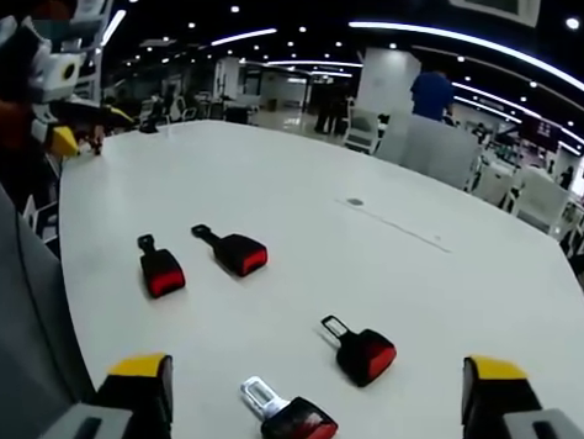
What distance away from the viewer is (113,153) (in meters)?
0.935

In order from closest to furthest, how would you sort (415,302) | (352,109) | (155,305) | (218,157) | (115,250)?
(155,305) → (415,302) → (115,250) → (218,157) → (352,109)

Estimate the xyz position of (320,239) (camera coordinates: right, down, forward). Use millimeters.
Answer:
(50, 35, 444)

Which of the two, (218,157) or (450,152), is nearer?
(218,157)

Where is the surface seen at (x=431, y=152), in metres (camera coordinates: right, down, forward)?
(0.642, -0.328, 1.059)

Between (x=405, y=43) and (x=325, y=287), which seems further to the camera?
(x=405, y=43)

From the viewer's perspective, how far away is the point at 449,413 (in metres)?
0.168

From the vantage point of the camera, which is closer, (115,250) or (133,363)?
(133,363)

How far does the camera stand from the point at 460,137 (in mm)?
974

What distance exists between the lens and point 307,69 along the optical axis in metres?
6.231

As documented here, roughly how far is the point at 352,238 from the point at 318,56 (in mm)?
7213

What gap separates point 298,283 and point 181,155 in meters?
0.757

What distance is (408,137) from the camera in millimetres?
1130

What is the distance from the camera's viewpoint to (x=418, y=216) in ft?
1.942

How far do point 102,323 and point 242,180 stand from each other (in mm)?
502

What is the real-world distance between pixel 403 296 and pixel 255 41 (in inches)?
296.65

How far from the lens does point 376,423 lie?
170 mm

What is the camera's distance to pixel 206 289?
311mm

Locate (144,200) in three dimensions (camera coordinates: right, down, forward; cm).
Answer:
(-33.7, -5.1, 52.7)

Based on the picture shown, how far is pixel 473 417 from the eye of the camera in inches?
2.08

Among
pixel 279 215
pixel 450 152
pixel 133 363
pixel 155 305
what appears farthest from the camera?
pixel 450 152

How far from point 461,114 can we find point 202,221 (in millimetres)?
7280

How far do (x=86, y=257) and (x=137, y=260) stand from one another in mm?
108
